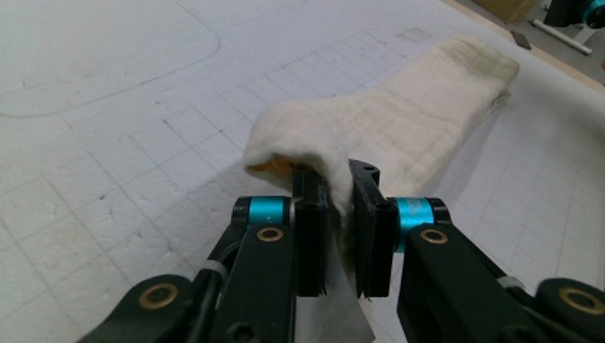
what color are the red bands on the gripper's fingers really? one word blue
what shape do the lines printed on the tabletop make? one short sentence they form a grid of small squares.
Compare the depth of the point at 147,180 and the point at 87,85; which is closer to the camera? point at 147,180
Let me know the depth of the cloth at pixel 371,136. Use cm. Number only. 19
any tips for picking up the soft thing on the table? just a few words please pinch a fold and lift gently
